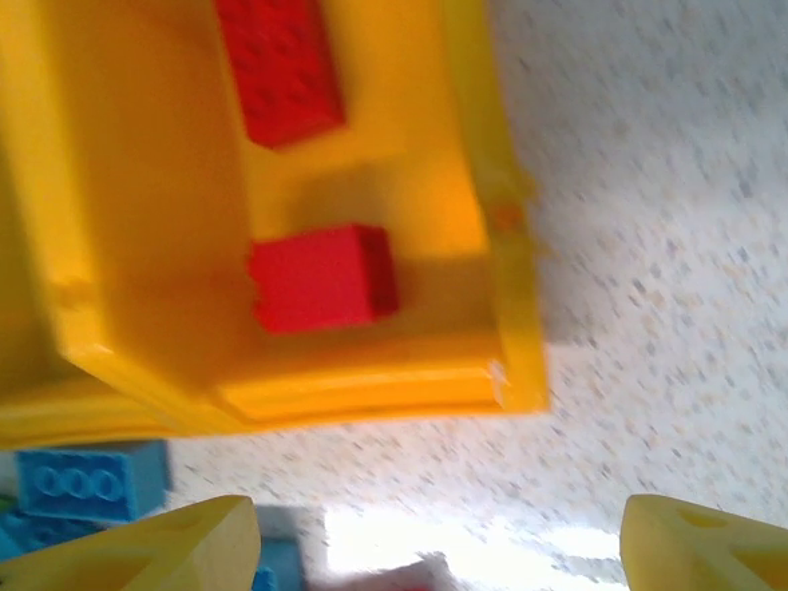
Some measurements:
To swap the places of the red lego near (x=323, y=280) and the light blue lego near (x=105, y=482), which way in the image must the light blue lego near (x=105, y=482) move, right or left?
right

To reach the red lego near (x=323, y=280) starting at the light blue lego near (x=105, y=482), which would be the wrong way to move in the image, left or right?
left

